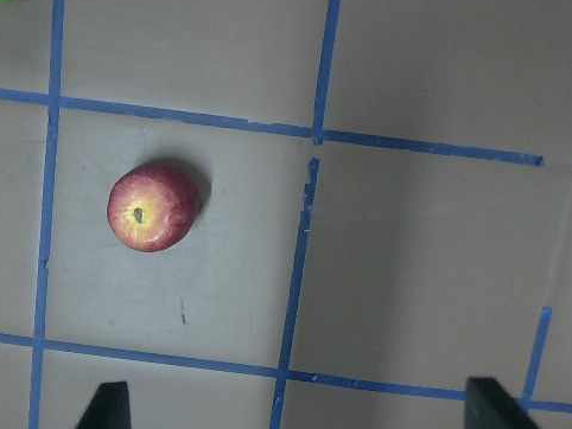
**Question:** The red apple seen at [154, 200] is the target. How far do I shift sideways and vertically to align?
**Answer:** left 9.4 centimetres and up 1.9 centimetres

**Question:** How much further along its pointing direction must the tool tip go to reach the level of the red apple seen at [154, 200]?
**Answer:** 29.3 centimetres

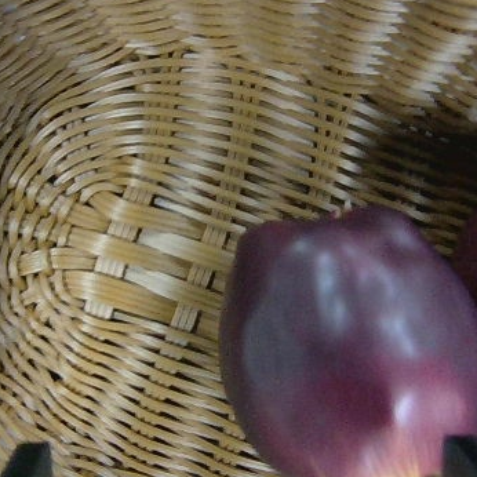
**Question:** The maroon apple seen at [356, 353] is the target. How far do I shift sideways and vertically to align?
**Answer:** right 3.1 centimetres and up 2.1 centimetres

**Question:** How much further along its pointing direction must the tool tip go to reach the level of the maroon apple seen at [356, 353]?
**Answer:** 1.5 centimetres

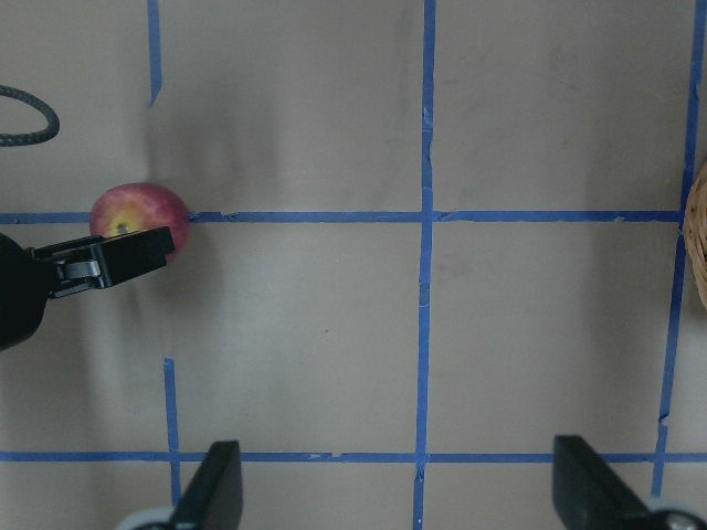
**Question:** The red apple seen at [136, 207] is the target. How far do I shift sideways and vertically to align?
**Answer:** left 19.0 centimetres and up 7.6 centimetres

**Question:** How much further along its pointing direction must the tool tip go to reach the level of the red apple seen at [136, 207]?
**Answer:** 26.5 centimetres

